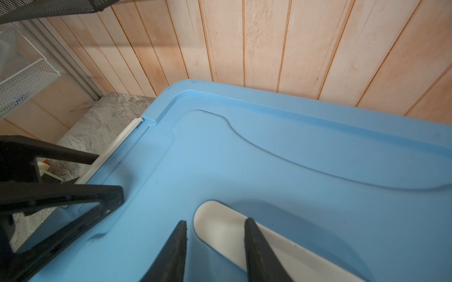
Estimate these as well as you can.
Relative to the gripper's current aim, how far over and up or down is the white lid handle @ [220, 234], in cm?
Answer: 0.4 cm to the right, 0.2 cm down.
